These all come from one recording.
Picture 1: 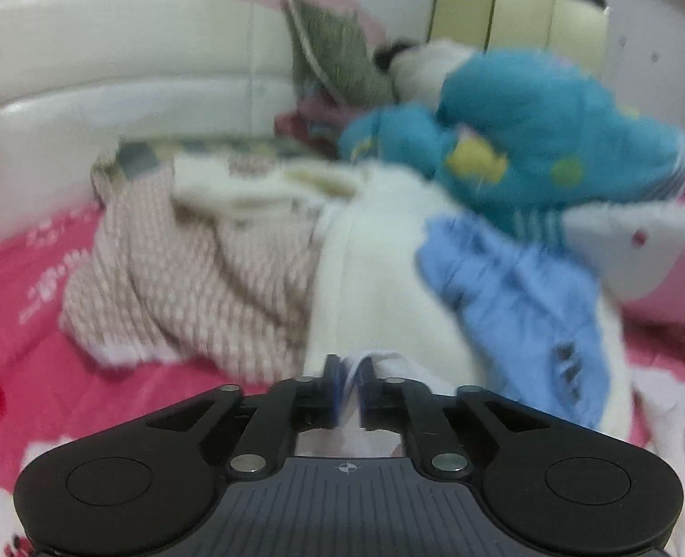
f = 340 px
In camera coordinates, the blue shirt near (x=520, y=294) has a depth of 23.8 cm.
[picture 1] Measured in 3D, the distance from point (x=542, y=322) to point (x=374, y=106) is 66.5 cm.
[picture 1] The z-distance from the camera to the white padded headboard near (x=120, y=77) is 37.6 cm.
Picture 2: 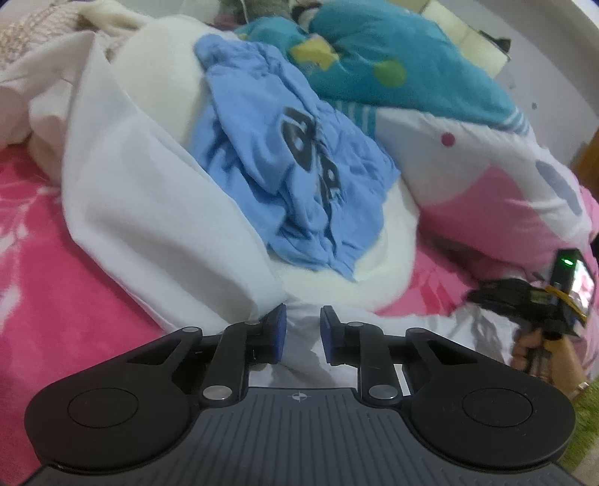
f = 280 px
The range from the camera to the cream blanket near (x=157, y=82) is 16.3 cm.
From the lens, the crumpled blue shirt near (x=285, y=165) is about 14.6 cm away.
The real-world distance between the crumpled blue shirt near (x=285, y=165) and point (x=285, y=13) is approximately 80.7 cm.
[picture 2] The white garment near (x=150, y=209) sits 10.4 cm from the camera.
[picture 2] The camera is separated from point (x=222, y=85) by 15.7 cm.
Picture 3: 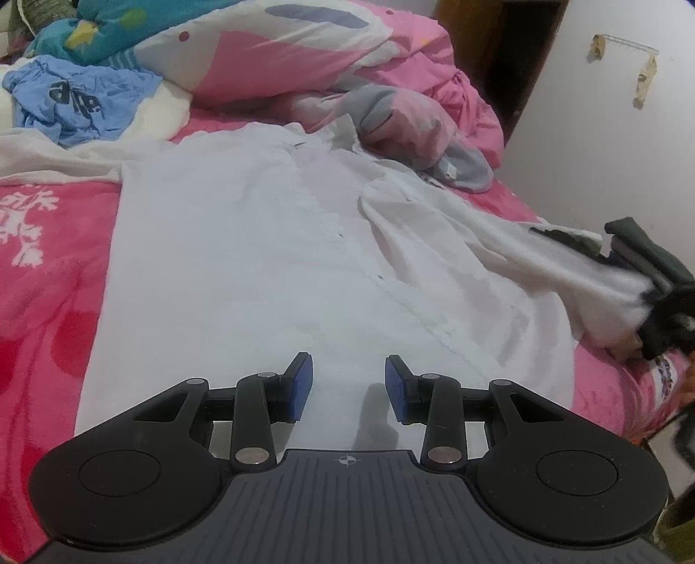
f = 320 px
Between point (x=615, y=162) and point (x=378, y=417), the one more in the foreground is point (x=378, y=417).
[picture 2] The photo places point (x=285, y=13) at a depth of 62.2 cm.
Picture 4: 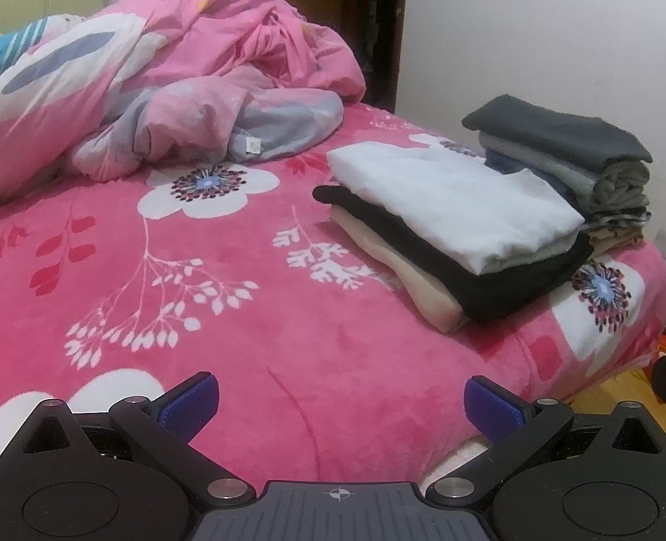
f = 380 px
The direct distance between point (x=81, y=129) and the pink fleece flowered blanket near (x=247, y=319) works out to 53.4 cm.
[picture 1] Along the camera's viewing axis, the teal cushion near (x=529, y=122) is 35.8 cm out.
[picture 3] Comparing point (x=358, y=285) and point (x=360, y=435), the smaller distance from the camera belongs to point (x=360, y=435).
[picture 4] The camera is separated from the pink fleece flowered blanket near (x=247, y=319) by 33.4 cm.
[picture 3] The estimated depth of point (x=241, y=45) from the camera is 42.1 cm.
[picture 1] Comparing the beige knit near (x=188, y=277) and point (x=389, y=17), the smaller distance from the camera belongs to the beige knit near (x=188, y=277).
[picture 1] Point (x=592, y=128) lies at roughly 32.2 cm from the camera.
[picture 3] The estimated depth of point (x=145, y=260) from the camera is 17.0 cm.
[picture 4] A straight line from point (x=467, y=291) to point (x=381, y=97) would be 219.0 cm long.
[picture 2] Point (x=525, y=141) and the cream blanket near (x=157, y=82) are 45.3 cm apart.
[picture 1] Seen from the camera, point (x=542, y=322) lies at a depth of 22.4 cm.
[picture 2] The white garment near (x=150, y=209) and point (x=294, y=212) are 8.3 cm apart.
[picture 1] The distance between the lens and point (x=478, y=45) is 141.1 cm.
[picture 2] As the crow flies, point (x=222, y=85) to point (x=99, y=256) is 13.0 cm.
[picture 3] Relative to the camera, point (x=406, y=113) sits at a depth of 51.0 cm.
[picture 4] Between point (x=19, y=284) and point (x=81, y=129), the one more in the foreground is point (x=19, y=284).
